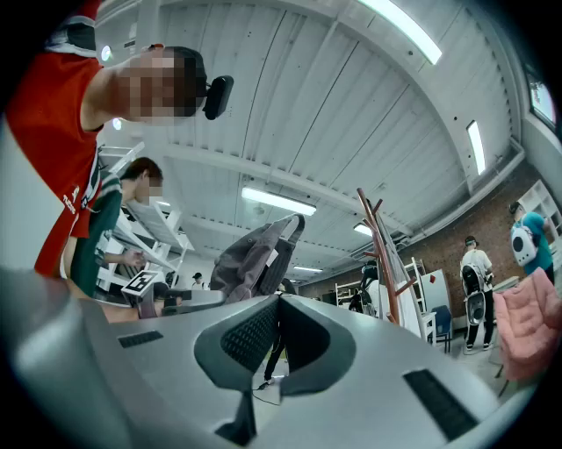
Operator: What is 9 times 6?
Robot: 54
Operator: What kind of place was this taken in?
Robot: A large indoor workspace
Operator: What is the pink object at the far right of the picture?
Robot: It is a pink padded chair.
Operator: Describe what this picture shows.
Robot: A fisheye view from a gripper shows a dark grey cloth or bag in front of it, two people close by on the left, and more people in the background of a large room with a white ceiling and a brick wall.
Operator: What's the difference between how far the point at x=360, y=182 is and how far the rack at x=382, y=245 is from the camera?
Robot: approx. 1.48 meters
